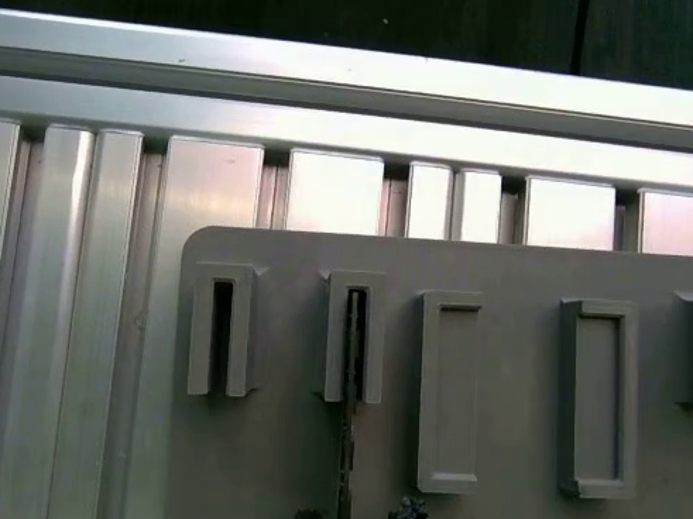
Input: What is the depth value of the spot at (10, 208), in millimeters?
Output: Approximately 173 mm
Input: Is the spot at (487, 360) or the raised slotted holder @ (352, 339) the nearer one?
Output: The raised slotted holder @ (352, 339)
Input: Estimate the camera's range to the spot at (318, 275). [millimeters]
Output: Approximately 173 mm
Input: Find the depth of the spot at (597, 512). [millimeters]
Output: Approximately 172 mm
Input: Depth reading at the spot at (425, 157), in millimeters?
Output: Approximately 189 mm
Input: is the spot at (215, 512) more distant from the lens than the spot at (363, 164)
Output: No
